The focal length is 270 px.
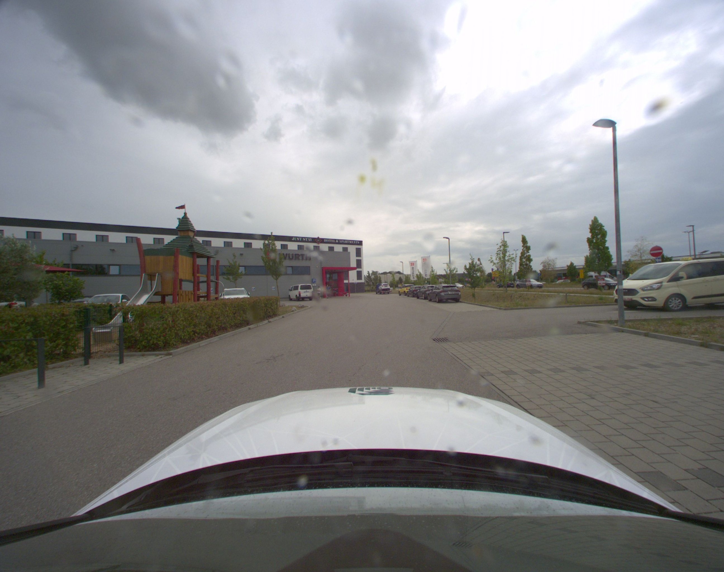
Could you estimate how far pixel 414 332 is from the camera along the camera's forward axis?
8.53m

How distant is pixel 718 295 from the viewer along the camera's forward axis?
10319 millimetres

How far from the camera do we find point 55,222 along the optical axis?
1827 inches

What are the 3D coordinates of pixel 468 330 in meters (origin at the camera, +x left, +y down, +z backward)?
(-3.15, 1.43, -8.41)

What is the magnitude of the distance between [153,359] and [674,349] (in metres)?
10.9

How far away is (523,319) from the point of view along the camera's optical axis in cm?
1015

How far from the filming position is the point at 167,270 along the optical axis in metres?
11.1

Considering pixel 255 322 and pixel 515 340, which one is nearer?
pixel 515 340

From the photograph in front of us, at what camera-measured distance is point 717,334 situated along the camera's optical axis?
6.30m

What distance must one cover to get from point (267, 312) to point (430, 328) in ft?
25.8

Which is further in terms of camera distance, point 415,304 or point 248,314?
point 415,304

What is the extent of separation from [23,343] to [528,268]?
40786 millimetres

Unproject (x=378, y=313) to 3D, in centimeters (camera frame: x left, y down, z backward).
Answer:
(-64, 157, -1463)

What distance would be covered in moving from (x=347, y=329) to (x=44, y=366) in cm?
701

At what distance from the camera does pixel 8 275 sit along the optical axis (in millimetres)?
5603

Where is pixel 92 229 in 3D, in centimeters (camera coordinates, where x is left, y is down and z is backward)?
(4943, -979, -4874)

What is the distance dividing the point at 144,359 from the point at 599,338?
34.8 feet

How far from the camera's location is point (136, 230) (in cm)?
5178

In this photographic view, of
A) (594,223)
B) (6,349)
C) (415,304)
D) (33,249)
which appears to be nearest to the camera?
(6,349)

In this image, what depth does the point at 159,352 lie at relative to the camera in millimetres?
6393

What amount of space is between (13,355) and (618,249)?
1483 centimetres

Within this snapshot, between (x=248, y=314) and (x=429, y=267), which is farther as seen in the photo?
(x=429, y=267)

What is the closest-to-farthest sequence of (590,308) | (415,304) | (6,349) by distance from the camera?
(6,349) < (590,308) < (415,304)
